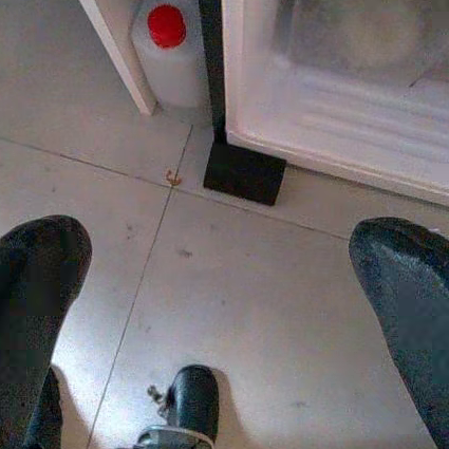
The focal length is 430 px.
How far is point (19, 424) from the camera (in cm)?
7.0
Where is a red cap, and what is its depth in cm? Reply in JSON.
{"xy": [167, 39], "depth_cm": 45.6}
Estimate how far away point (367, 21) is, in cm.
48.7
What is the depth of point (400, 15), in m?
0.46
